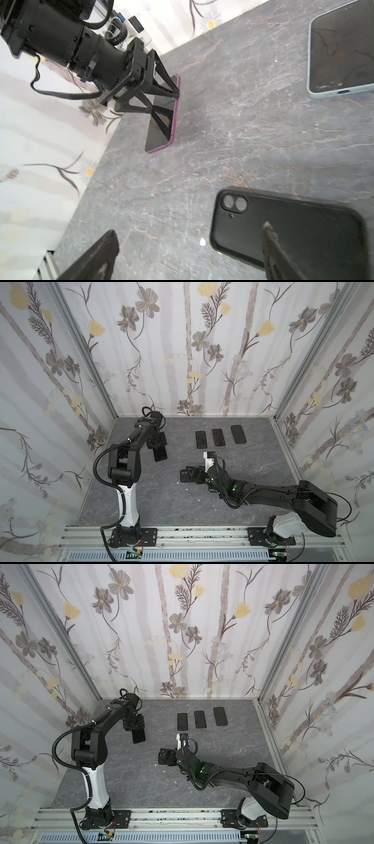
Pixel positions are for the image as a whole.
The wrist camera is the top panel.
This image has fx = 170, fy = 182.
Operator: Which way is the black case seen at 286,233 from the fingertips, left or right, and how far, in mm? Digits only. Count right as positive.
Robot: 110
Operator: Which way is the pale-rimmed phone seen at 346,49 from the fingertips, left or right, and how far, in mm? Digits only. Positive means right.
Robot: 214
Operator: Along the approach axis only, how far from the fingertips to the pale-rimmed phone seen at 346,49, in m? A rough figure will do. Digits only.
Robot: 0.19
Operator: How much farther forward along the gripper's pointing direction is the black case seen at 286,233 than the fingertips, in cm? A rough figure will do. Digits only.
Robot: 6
